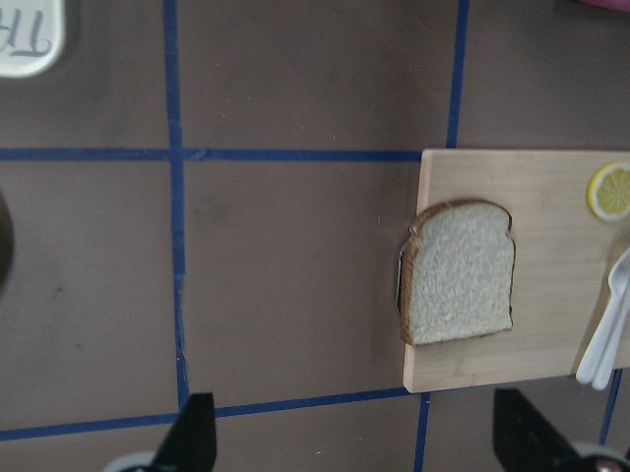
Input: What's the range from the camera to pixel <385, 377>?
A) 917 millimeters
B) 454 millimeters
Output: B
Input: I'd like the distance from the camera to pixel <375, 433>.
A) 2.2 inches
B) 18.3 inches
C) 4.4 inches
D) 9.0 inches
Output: B
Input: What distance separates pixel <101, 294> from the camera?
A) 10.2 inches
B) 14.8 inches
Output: B
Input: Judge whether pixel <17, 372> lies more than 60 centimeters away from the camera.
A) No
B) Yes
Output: A
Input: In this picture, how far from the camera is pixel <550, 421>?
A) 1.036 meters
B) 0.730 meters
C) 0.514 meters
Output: C
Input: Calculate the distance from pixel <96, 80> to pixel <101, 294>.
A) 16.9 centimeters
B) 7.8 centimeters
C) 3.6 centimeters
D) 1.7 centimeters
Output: A
